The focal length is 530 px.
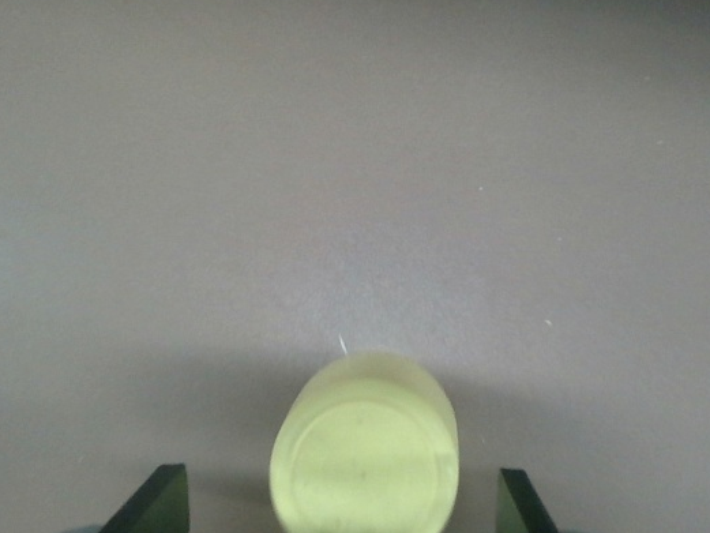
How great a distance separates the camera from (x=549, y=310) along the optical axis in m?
0.238

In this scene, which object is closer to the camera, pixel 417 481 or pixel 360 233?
pixel 417 481

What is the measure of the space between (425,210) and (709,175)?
0.137m

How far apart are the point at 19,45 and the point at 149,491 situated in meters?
0.250

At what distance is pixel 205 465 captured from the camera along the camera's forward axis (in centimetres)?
23.5

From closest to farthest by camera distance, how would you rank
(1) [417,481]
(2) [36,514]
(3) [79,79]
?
(1) [417,481] → (2) [36,514] → (3) [79,79]

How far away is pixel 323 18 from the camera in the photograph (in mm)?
270

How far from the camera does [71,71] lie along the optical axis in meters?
0.272

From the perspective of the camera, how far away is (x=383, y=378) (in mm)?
162

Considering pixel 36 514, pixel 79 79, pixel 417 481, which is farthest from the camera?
pixel 79 79

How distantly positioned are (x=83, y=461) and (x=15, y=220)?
0.390 feet

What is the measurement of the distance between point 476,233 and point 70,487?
0.217 metres

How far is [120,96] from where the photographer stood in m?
0.268

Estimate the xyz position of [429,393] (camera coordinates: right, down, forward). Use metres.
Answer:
(0.030, 0.051, 0.209)

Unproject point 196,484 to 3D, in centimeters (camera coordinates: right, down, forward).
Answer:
(-7.0, 9.7, 23.3)

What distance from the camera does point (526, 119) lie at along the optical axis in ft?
0.834

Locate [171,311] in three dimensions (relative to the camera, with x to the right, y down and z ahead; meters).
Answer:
(-0.085, 0.021, 0.248)

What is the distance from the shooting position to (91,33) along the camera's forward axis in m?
0.275

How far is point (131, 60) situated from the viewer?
0.890ft

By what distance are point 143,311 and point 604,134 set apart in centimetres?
23.4

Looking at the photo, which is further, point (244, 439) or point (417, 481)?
point (244, 439)

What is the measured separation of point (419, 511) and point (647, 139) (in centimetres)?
20.8

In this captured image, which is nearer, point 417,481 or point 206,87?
point 417,481
